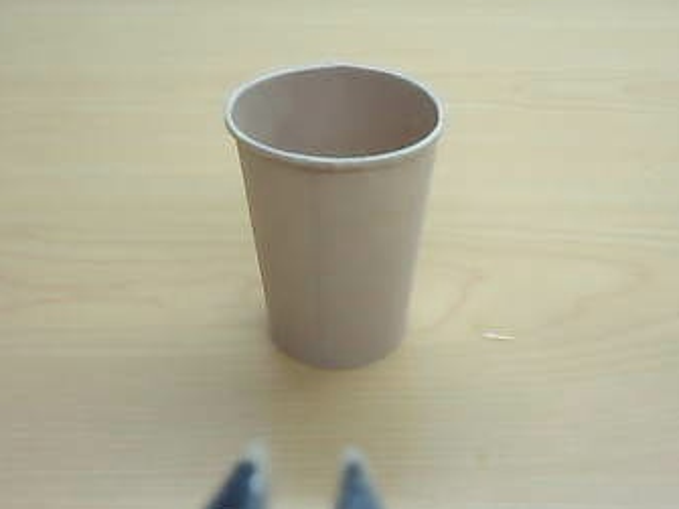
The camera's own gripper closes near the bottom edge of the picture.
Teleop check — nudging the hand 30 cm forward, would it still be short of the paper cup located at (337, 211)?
No.
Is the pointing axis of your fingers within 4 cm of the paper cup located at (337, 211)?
No.
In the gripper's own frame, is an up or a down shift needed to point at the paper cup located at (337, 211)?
Down.
